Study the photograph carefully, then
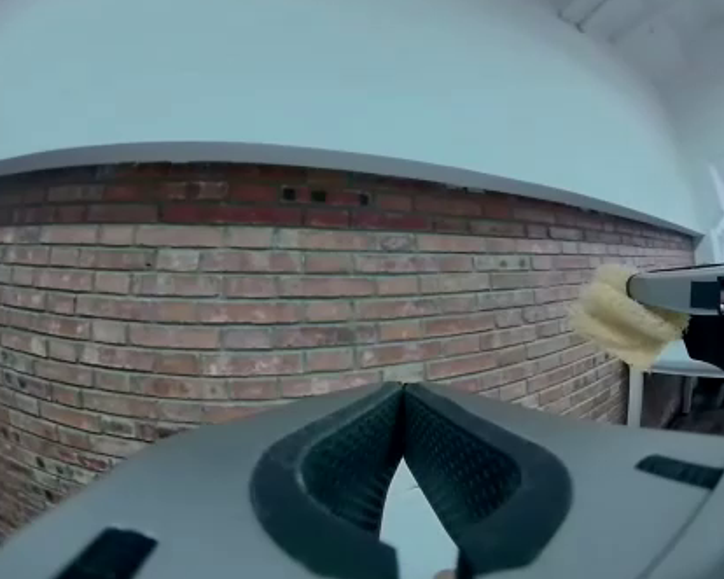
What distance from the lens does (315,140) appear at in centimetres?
50.7

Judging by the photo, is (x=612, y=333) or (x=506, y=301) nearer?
(x=612, y=333)

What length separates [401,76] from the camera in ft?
1.837

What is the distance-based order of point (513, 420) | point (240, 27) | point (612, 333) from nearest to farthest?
point (513, 420), point (612, 333), point (240, 27)

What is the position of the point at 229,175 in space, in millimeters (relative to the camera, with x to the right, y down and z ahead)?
(-337, -274, 598)

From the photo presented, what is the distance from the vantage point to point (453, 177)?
2.079 feet

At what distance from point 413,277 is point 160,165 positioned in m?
0.727

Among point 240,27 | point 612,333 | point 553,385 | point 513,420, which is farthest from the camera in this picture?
point 553,385

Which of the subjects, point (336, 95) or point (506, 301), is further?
point (506, 301)

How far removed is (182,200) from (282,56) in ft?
1.399

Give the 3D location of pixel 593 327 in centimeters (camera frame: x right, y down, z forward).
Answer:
(19.9, 4.0, 18.0)

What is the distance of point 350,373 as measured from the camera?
638 mm

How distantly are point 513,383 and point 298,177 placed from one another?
0.872 m

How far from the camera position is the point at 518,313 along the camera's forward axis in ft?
2.477

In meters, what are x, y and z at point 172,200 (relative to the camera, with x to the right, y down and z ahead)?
(-0.473, -0.204, 0.568)

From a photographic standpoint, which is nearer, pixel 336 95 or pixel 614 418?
pixel 336 95

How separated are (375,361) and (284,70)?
739 millimetres

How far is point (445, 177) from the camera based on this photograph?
0.641 meters

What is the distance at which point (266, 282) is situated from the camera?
610 mm

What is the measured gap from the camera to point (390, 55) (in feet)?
1.830

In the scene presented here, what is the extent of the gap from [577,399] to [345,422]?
3.835ft

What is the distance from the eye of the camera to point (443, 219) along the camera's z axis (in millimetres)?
716

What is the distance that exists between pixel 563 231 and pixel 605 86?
1.117 meters
